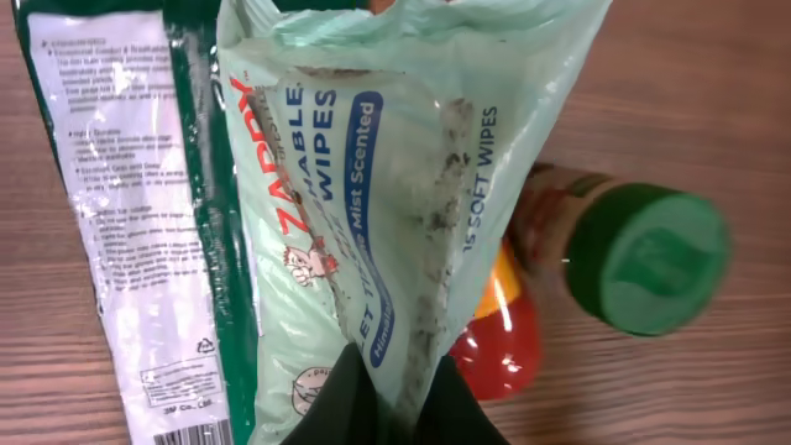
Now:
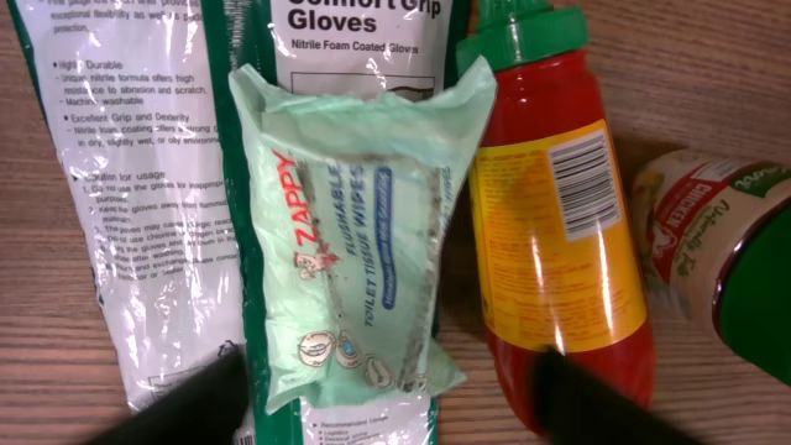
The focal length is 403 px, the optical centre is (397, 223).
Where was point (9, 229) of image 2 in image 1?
[30, 264]
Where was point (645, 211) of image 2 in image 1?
[522, 219]
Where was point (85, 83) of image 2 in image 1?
[97, 151]
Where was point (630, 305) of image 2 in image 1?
[506, 283]
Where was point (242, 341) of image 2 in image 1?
[217, 339]
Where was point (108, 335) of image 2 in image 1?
[106, 344]
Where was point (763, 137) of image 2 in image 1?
[612, 156]
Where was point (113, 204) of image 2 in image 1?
[116, 238]
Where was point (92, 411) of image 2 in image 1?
[93, 417]
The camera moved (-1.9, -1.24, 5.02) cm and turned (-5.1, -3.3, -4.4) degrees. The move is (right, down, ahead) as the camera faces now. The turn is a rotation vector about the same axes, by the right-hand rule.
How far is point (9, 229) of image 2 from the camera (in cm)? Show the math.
Match in image 1: (30, 264)
Lens distortion: small
With the camera's turn undone = (30, 264) rotated by (5.1, 3.3, 4.4) degrees = (70, 201)
Parallax in x = 70 - 9 = 61 px
Pixels from centre = 70 - 397 = -327 px
Depth = (focal length * move right - pixels from centre * move ahead) / parallax = (403 * (-1.9) - (-327) * 5.02) / 61 = (-765.7 - (-1641.54)) / 61 = 875.84 / 61 = 14.4 cm
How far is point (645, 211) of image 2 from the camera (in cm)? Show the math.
Match in image 1: (522, 219)
Lens distortion: small
With the camera's turn undone = (522, 219) rotated by (5.1, 3.3, 4.4) degrees = (550, 193)
Parallax in x = 550 - 645 = -95 px
Pixels from centre = 550 - 397 = 153 px
Depth = (focal length * move right - pixels from centre * move ahead) / parallax = (403 * (-1.9) - 153 * 5.02) / (-95) = (-765.7 - 768.06) / (-95) = -1533.76 / (-95) = 16.1 cm
